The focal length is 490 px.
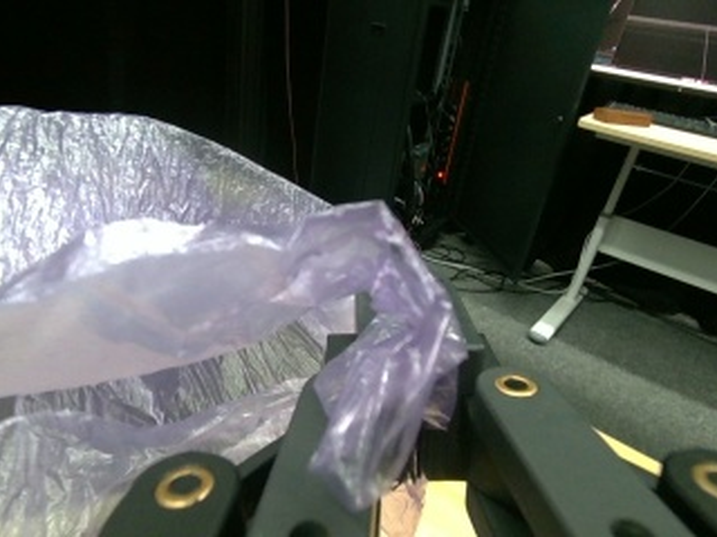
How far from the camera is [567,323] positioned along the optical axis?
1764mm

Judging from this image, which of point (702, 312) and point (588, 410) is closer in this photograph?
point (588, 410)

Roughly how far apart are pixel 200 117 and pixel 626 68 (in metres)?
1.34

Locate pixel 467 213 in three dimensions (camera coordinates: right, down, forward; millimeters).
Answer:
(458, -231, 2052)

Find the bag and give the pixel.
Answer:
(386,347)

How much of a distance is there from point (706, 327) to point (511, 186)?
92.6 cm

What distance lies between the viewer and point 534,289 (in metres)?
1.94

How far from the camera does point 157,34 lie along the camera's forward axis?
1.26 metres

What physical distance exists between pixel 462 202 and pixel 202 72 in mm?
1165

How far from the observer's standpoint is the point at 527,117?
5.400 ft

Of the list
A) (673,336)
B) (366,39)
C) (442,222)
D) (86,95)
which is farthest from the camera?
(442,222)

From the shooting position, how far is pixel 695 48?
143.7cm

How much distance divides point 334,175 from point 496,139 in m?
0.63

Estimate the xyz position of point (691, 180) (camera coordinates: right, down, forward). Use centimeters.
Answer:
(114.1, -30.4, 165.9)

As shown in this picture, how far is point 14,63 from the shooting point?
1.08 meters

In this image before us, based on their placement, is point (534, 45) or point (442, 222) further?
point (442, 222)

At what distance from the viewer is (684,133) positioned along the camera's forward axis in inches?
54.87

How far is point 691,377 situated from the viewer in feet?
5.19
